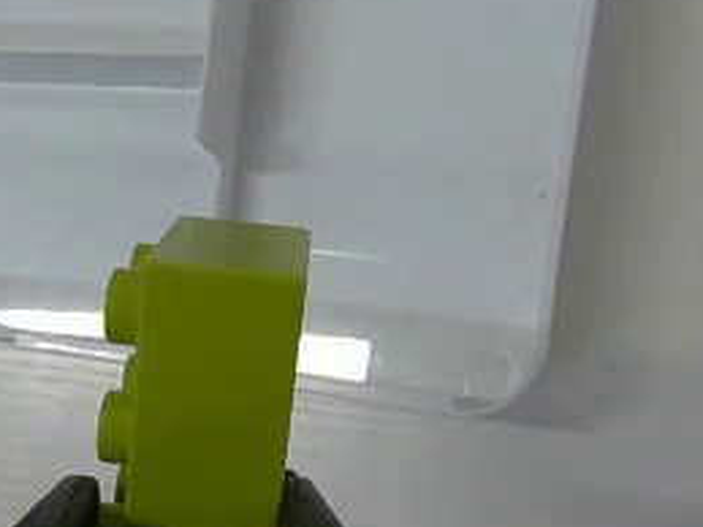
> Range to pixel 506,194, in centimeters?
It's about 30.1cm away.
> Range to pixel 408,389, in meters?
Pixel 408,389 sits about 0.298m away.
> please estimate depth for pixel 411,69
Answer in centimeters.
30.9cm, roughly.
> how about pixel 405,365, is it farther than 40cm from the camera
No.
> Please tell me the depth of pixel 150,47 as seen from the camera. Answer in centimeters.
I'd estimate 32.0cm.
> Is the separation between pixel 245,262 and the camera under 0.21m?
Yes.
